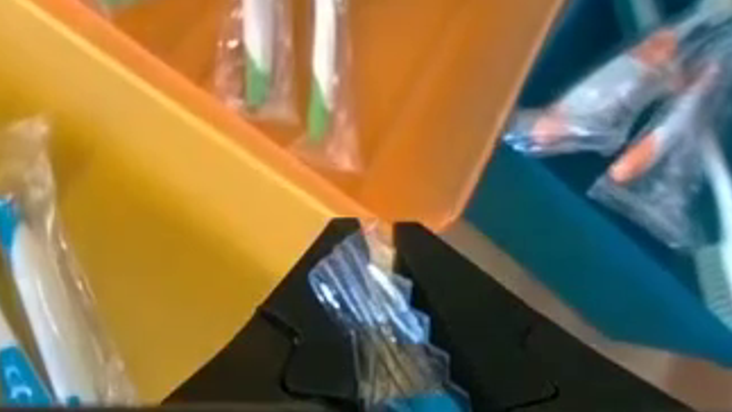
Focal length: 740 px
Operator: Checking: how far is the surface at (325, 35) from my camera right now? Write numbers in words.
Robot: twenty-five centimetres
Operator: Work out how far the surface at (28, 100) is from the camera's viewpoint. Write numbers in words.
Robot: twenty centimetres
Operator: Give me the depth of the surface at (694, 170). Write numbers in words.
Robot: twenty-two centimetres
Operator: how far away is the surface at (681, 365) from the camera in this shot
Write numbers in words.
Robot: thirty centimetres
